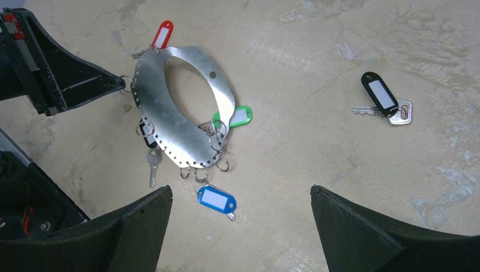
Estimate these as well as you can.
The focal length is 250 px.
> If the wrist rolled 180 degrees so the camera is upside down, would the green-tagged key at pixel x=242, y=117 show up to the right or left of the black-tagged key at pixel x=384, y=99?
Right
> Were the two exactly the same model, which would appear tinier in this gripper's view, the black-tagged key at pixel x=384, y=99 or the red tag at pixel x=165, y=29?
The red tag
> If you nudge a selection box from the green-tagged key at pixel x=242, y=117 to the red tag at pixel x=165, y=29 on this image using arrow keys, do you press left or right?
Left
> If a box is put right beside the red tag at pixel x=165, y=29 on its right-hand side in the picture, is it horizontally closer to the black-tagged key at pixel x=384, y=99 than the red tag at pixel x=165, y=29 is?
Yes
> Does reaching the black-tagged key at pixel x=384, y=99 with the camera take a longer move than reaching the red tag at pixel x=165, y=29?
No
